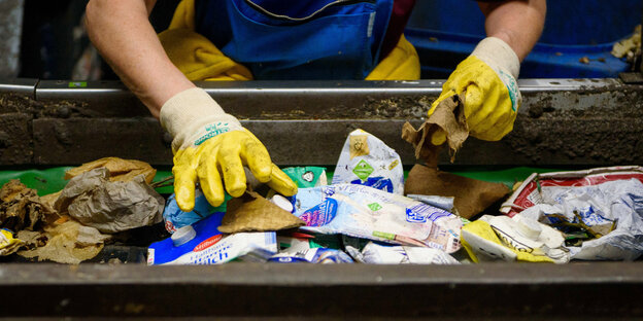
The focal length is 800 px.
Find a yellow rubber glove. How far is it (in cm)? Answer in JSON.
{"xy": [214, 151], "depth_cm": 106.8}
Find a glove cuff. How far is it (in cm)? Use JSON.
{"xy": [195, 118], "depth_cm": 114.4}
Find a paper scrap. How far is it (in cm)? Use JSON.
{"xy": [110, 202], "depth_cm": 114.6}
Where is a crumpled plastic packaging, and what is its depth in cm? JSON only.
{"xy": [376, 217], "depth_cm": 111.2}
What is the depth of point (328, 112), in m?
1.389
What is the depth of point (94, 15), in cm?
124.8
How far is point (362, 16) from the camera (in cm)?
140.1
